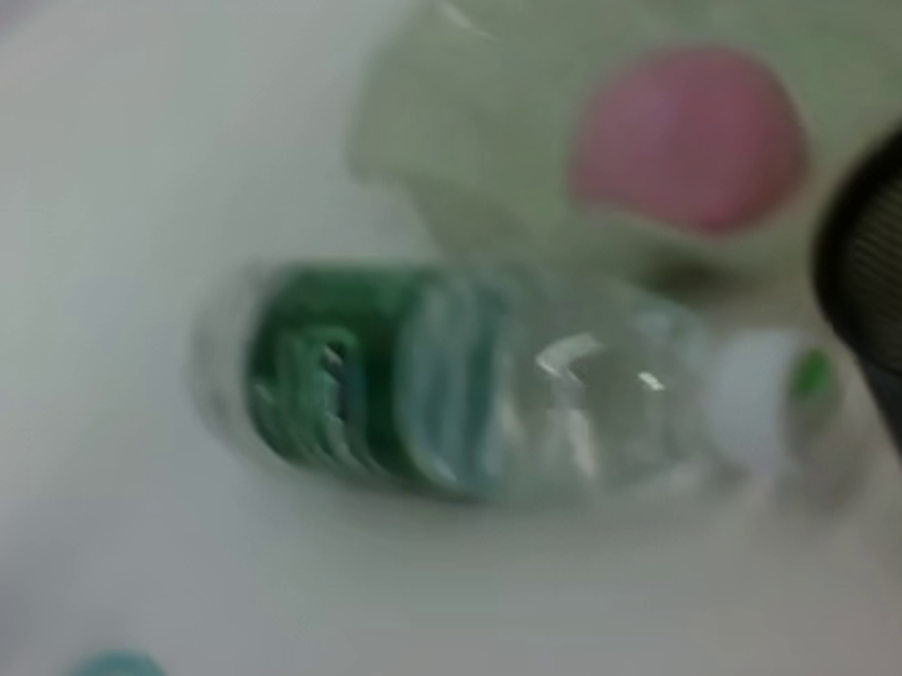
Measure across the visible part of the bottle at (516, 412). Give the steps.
True span ≈ 5.8 cm
Endpoints: (516, 265), (516, 504)
Apparent span = 504 - 265 = 239 px
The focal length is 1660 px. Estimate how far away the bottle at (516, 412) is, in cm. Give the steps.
Depth = focal length × true span / apparent span = 1660 × 5.8 / 239 = 40.3 cm
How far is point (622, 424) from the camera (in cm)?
38.1
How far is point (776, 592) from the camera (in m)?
0.371
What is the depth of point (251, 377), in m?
0.440
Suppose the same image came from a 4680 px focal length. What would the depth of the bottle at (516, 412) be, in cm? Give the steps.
Depth = focal length × true span / apparent span = 4680 × 5.8 / 239 = 113.6 cm
